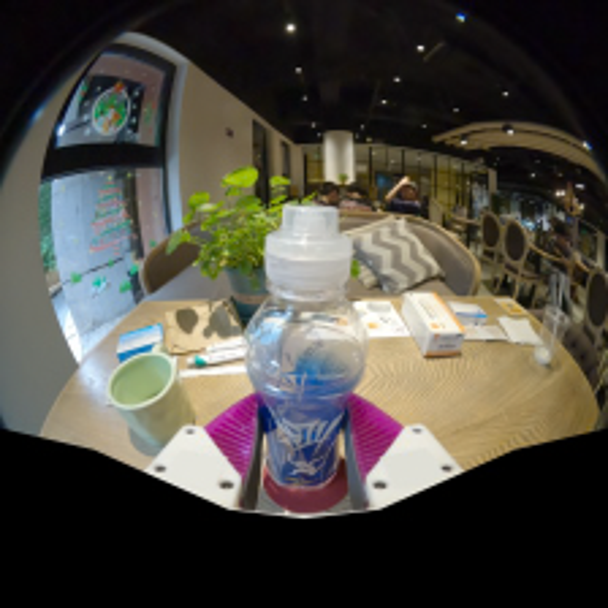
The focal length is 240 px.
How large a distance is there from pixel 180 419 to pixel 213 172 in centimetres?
234.9

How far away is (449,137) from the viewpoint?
3.672 metres

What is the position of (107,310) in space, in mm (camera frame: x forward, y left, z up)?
(954, 1093, -45)

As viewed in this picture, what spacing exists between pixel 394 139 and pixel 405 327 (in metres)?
6.125

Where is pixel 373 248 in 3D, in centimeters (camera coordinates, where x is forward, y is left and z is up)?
(120.0, -35.8, 28.8)

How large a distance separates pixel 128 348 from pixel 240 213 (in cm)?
32.6

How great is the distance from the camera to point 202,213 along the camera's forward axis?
355mm

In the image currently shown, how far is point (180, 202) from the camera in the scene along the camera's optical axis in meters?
1.479

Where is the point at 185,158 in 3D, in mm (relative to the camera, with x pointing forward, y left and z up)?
(1429, 942, 1134)

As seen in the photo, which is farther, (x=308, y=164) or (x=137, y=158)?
(x=308, y=164)

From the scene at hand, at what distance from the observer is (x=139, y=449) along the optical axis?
196mm

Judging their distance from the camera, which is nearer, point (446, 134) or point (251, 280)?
point (251, 280)

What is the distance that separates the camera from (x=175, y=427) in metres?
0.215

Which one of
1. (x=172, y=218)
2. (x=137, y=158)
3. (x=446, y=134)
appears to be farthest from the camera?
(x=446, y=134)

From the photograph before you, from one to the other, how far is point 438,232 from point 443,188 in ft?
18.336

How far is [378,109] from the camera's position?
3.344 metres

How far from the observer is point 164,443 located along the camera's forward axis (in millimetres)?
208

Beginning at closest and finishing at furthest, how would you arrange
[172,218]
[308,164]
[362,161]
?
[172,218] → [362,161] → [308,164]

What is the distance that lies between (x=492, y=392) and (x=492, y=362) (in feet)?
0.277

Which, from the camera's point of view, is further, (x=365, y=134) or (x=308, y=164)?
(x=308, y=164)

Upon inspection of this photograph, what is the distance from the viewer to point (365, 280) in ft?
3.969

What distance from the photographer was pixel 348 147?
14.203 ft

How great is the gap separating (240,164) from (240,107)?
0.912m
